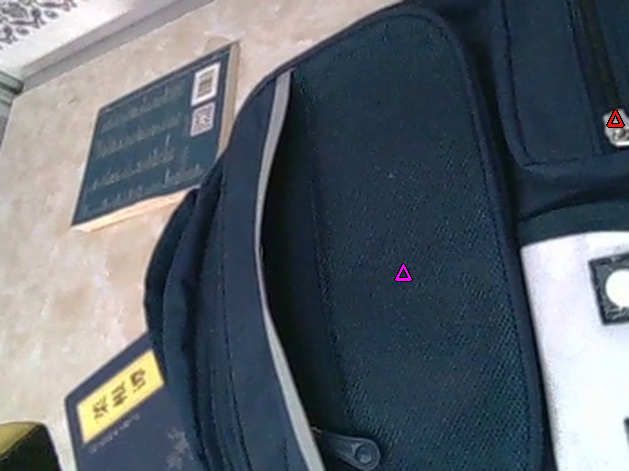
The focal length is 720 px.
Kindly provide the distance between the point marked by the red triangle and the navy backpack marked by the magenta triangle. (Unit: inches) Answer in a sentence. I'd say 4.5 inches.
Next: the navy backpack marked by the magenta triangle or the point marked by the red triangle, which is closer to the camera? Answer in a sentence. It looks like the point marked by the red triangle is nearer.
